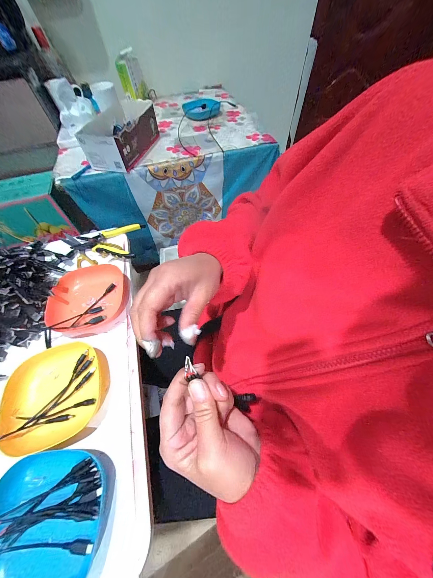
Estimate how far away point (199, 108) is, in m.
0.803
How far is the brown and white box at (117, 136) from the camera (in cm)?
65.3
